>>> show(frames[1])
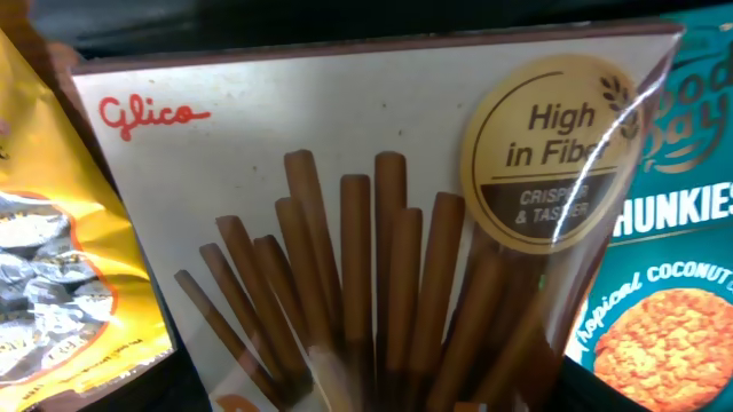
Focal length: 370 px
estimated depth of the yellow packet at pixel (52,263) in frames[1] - 0.144 meters
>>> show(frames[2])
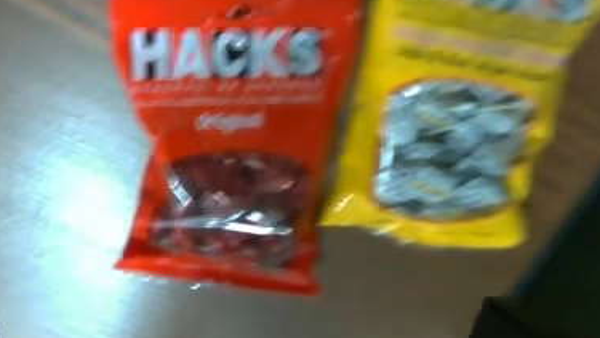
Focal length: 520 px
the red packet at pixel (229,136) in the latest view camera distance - 0.242 meters
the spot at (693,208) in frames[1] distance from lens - 0.121 meters
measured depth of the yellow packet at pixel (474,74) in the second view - 0.252 meters
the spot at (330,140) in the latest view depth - 0.282 meters
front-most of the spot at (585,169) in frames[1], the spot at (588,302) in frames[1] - the spot at (585,169) in frames[1]
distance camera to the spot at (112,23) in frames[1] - 0.142 meters
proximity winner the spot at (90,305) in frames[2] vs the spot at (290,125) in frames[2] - the spot at (290,125) in frames[2]
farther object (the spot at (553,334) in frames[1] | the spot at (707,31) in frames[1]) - the spot at (707,31) in frames[1]
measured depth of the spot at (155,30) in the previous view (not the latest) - 0.143 meters
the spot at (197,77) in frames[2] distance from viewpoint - 0.234 meters
